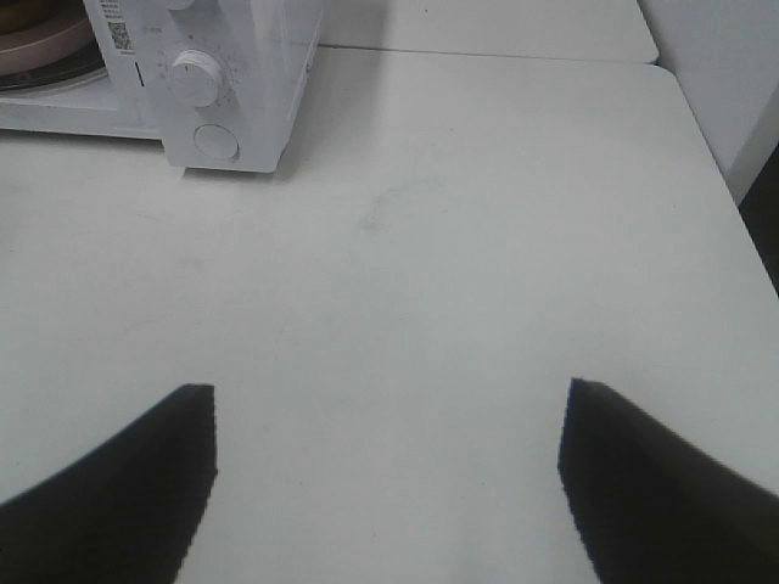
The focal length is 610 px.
(1) from the fingertips, is the round button at 214,140 under 80 centimeters away
True or false?
Solution: True.
(2) Determine the left-right offset of the microwave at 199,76 from the fingertips. Use a full sentence.
Solution: The lateral shift required before the jaws line up with the microwave is 12.9 centimeters left.
(3) For the microwave, give the up-or-down offset from the gripper's boresight in the wrist image. Use a full sentence.
Solution: The vertical component of the microwave's offset from the gripper axis, in the wrist image, is 4.5 centimeters up.
(4) Robot self-check: advance 19 centimeters in gripper direction; still short of the microwave? True or false?
Solution: True.
